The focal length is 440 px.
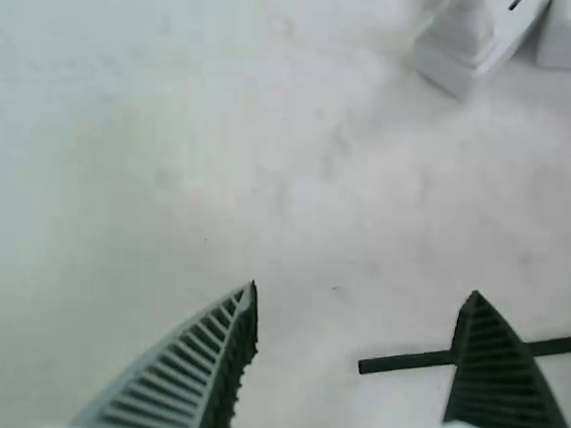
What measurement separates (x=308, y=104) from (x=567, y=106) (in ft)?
0.32

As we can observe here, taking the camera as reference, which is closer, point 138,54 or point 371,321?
point 371,321

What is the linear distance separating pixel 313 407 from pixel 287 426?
0.01m

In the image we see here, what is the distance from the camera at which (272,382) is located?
16.7cm

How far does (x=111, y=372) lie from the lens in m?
0.18

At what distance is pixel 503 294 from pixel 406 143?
0.07 metres

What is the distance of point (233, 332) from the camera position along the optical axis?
100mm

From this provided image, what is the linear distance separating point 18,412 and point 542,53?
0.26 meters

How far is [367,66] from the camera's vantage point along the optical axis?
186 mm

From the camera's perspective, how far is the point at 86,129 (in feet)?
0.70

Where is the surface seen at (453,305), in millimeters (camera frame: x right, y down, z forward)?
(60, 33, 159)

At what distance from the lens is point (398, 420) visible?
6.09 inches

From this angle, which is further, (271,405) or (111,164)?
(111,164)

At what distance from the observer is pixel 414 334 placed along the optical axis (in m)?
0.16

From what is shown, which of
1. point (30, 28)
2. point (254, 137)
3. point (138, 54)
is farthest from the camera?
point (30, 28)

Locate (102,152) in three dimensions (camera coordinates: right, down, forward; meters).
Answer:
(-0.085, -0.029, 0.208)

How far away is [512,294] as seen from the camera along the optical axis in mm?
155

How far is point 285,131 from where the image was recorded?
189 mm

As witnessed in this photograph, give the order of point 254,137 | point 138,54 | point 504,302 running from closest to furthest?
1. point 504,302
2. point 254,137
3. point 138,54

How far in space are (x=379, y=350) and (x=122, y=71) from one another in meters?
0.17

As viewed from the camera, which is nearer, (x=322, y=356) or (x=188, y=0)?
(x=322, y=356)

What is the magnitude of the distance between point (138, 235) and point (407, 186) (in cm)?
11.5

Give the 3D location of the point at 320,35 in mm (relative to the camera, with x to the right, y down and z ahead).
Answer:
(15, -78, 195)
